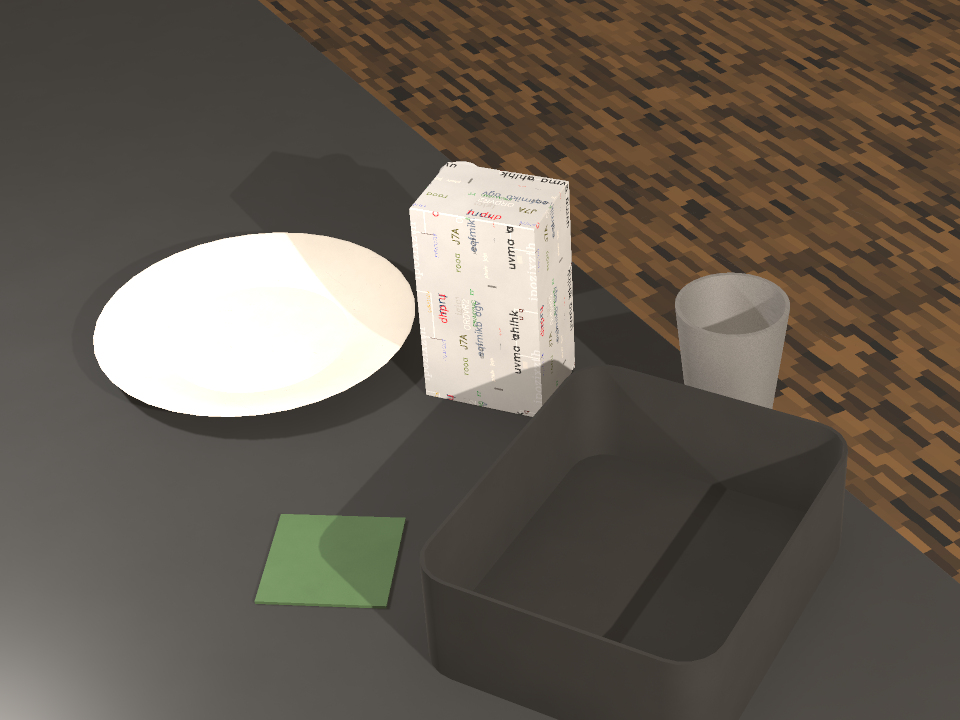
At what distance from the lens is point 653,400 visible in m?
1.249

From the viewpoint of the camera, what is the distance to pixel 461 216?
1.261 meters

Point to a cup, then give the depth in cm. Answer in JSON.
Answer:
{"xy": [729, 354], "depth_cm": 122.5}

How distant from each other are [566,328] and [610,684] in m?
0.357

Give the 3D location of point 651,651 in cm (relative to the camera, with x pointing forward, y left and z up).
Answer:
(113.9, -10.5, -17.9)

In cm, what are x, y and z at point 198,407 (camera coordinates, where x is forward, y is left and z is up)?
(134.3, 20.4, -3.4)

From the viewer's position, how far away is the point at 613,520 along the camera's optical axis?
48.79 inches

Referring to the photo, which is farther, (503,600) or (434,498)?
(434,498)

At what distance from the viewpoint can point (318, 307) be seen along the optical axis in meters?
1.464

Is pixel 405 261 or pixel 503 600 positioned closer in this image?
pixel 503 600

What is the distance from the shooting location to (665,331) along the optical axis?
2.610 m

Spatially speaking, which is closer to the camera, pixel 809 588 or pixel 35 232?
pixel 809 588

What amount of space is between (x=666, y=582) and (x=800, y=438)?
0.128 m

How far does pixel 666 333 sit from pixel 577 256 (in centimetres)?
24.0

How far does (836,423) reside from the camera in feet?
7.940

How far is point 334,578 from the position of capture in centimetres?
121.0

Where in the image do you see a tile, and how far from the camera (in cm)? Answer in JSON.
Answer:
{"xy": [331, 561], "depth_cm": 122.3}

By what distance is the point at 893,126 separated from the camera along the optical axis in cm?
304.3

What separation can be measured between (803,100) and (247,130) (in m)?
1.625
